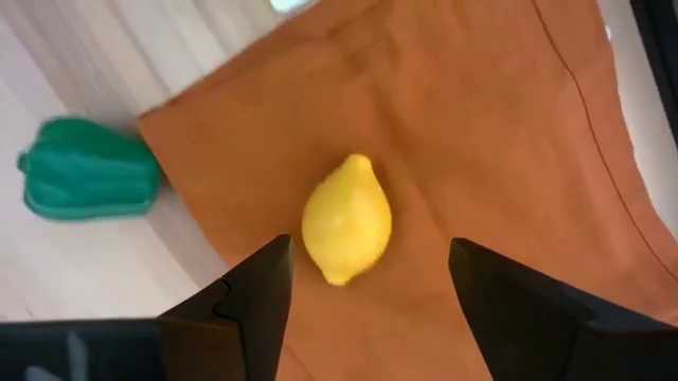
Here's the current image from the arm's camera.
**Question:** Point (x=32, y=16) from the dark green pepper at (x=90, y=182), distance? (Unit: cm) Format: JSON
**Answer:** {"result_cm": 9.9}

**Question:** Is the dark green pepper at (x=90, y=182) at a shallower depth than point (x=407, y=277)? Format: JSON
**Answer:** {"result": true}

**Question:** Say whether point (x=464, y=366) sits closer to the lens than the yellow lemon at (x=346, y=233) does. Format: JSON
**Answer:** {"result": false}

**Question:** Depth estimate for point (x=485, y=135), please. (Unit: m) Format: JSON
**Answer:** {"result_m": 0.183}

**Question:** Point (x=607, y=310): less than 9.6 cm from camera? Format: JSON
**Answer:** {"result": true}

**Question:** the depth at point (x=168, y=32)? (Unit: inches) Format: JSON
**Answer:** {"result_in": 7.0}

